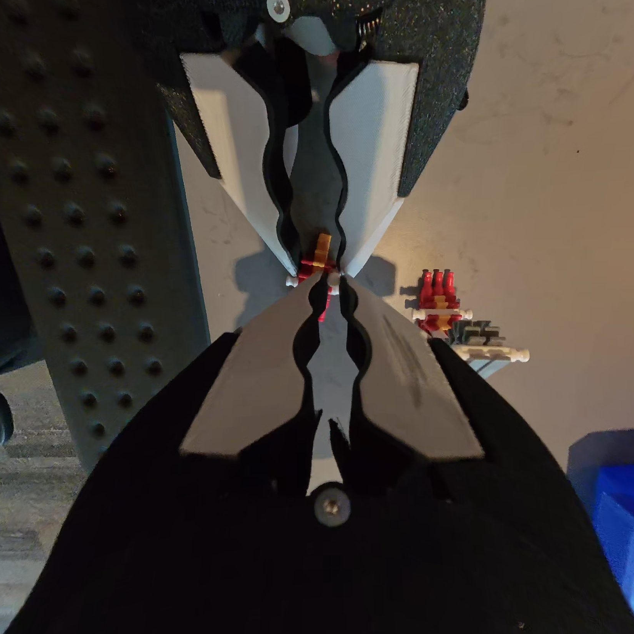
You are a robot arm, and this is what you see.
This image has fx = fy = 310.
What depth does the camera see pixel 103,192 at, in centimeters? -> 16.4 cm or so.
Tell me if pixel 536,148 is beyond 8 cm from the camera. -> Yes.
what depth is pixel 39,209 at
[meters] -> 0.171 m from the camera.
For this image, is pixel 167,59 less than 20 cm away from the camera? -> Yes.
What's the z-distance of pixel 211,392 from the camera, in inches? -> It's roughly 3.1 in from the lens.
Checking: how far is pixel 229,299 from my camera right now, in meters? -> It's roughly 0.197 m from the lens.
